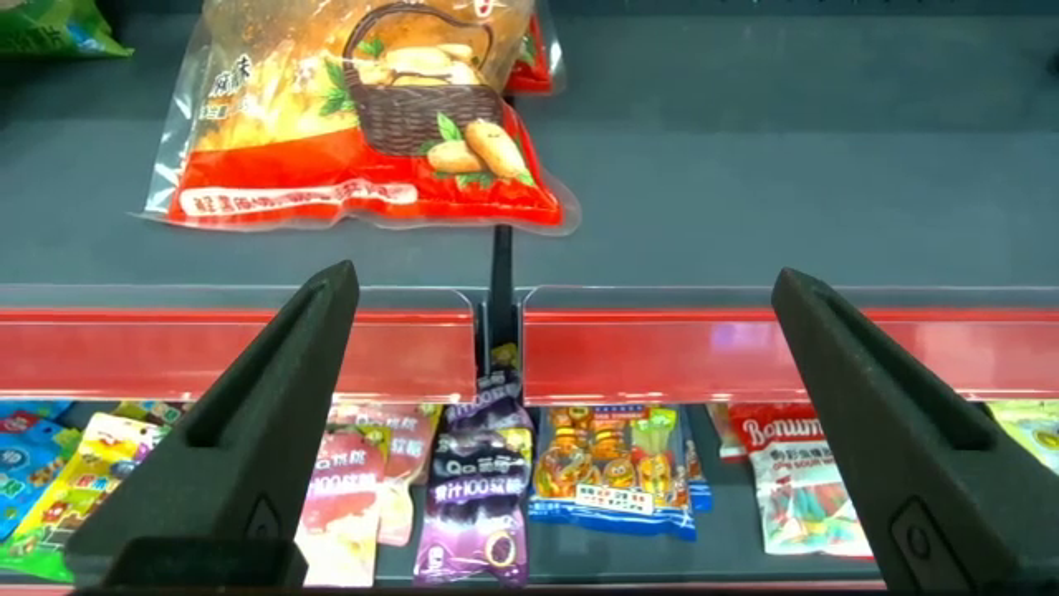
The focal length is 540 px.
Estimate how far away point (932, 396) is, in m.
0.087
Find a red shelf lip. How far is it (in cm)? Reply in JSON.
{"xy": [604, 355], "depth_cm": 21.6}
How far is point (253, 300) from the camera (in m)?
0.225
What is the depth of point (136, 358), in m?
0.220
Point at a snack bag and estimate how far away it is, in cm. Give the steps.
Pixel: (613, 466)
Opposite edges: (538, 459), (686, 474)
Apparent span = √((686 - 538)² + (474 - 459)²) = 149 px
True span ≈ 15.5 cm
Distance from the camera = focal length × true span / apparent span = 540 × 15.5 / 149 = 56.2 cm
